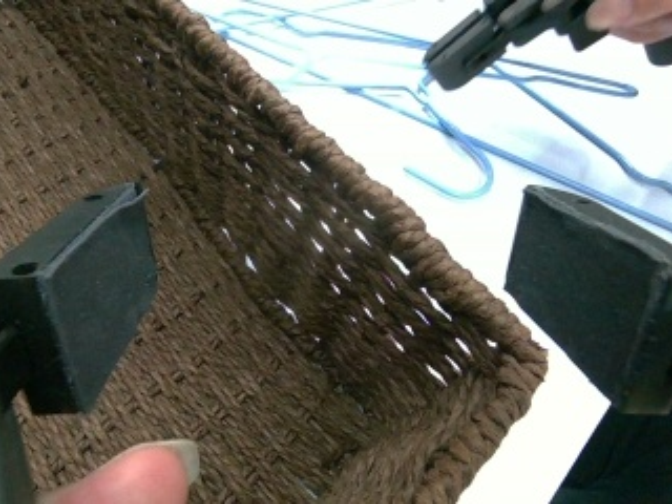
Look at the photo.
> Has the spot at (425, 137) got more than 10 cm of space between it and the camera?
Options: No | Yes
Yes
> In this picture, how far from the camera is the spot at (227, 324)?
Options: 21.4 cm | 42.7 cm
21.4 cm
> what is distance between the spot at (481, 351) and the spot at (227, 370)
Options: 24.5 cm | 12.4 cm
12.4 cm
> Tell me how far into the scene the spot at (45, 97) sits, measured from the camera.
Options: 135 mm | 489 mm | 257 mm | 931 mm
257 mm
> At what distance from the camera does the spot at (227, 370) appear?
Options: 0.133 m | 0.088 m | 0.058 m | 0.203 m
0.203 m
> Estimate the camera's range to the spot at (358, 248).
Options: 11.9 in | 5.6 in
5.6 in
